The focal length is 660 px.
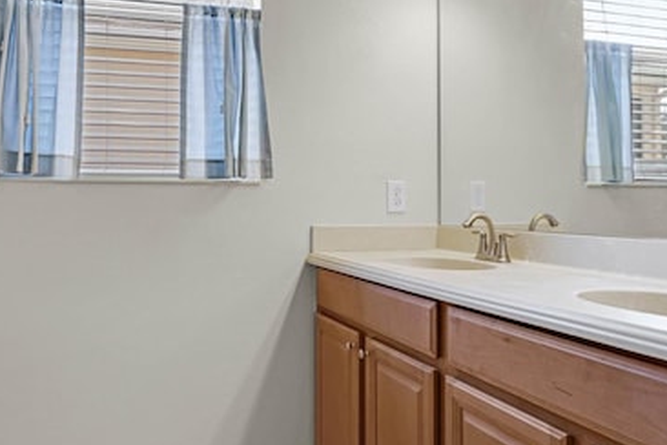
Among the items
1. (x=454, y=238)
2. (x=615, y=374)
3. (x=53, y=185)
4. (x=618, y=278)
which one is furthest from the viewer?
(x=454, y=238)

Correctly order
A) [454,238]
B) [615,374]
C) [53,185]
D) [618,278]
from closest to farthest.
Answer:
[615,374] → [618,278] → [53,185] → [454,238]

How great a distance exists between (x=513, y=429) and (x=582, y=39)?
1.16m

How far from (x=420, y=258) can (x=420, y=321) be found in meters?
0.62

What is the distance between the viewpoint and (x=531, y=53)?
6.94 feet

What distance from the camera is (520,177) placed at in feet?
7.14

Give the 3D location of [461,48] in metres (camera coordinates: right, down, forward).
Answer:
(0.47, -0.64, 2.43)

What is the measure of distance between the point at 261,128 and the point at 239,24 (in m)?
0.36

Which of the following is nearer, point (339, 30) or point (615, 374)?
point (615, 374)

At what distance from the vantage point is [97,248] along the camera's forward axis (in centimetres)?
211

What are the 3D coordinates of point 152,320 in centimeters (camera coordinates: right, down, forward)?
(-61, 33, 218)

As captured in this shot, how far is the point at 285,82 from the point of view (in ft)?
7.59

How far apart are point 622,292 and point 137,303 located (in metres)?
1.45

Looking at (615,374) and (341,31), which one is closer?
(615,374)

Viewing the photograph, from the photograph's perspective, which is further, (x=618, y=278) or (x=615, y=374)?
(x=618, y=278)

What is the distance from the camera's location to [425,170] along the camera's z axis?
253 centimetres

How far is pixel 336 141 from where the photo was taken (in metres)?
2.39

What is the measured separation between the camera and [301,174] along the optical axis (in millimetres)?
2346

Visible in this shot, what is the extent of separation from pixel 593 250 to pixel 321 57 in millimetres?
1129

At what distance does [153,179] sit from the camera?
214 cm

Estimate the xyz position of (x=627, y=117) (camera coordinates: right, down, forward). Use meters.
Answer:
(0.78, -0.28, 1.79)

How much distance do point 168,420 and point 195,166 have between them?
860 millimetres

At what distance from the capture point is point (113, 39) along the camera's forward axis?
2085 mm
